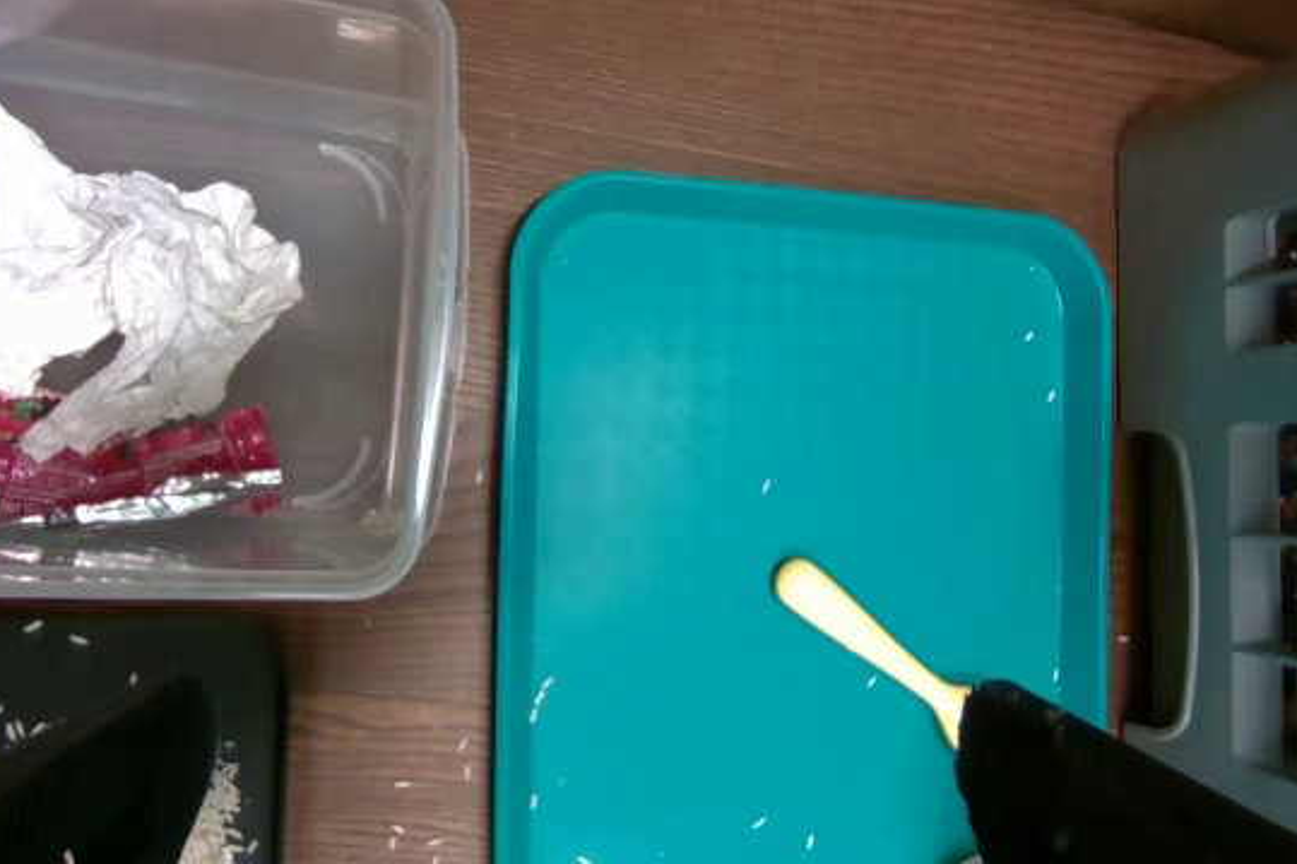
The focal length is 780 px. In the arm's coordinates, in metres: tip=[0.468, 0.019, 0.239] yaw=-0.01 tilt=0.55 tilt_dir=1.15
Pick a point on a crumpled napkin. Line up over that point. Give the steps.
Crumpled napkin: at (58, 251)
Spot straight below the gripper: (451, 535)
Gap right in the image ≈ -0.139 m
Gap up in the image ≈ 0.104 m
Image right, in the arm's axes = (cos(yaw), sin(yaw)) = (cos(-0.01), sin(-0.01)) = (1.000, -0.010)
Image up, in the arm's axes = (-sin(yaw), cos(yaw)) = (0.010, 1.000)
Move = gap right × image right + gap up × image up = -0.139 × (1.000, -0.010) + 0.104 × (0.010, 1.000) = (-0.138, 0.105) m
Target = tip + move = (0.468, 0.019) + (-0.138, 0.105) = (0.330, 0.124) m
Length of the move = √((-0.138)² + 0.105²) = 0.173 m
Lined up to begin with (within 0.02 m)? 0.173 ≥ 0.02, so no
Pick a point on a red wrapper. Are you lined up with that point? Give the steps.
Red wrapper: at (58, 468)
Spot straight below the gripper: (451, 535)
Gap right in the image ≈ -0.136 m
Gap up in the image ≈ 0.028 m
Image right, in the arm's axes = (cos(yaw), sin(yaw)) = (cos(-0.01), sin(-0.01)) = (1.000, -0.010)
Image up, in the arm's axes = (-sin(yaw), cos(yaw)) = (0.010, 1.000)
Move = gap right × image right + gap up × image up = -0.136 × (1.000, -0.010) + 0.028 × (0.010, 1.000) = (-0.136, 0.029) m
Target = tip + move = (0.468, 0.019) + (-0.136, 0.029) = (0.332, 0.048) m
Length of the move = √((-0.136)² + 0.029²) = 0.139 m
Lined up (within 0.02 m)? 0.139 ≥ 0.02, so no
